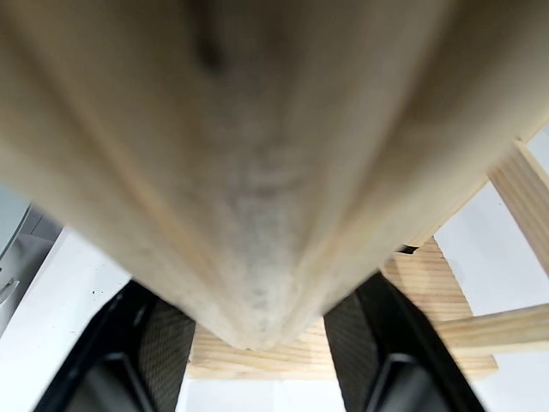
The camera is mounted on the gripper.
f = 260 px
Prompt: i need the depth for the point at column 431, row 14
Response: Somewhere near 40 mm.

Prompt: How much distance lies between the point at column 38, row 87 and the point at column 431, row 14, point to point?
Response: Best guess: 72 mm.

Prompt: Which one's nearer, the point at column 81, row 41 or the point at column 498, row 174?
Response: The nearer one is the point at column 81, row 41.

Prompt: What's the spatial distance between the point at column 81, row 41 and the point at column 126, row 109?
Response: Roughly 13 mm in a straight line.

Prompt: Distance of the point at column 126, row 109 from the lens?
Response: Close to 47 mm.

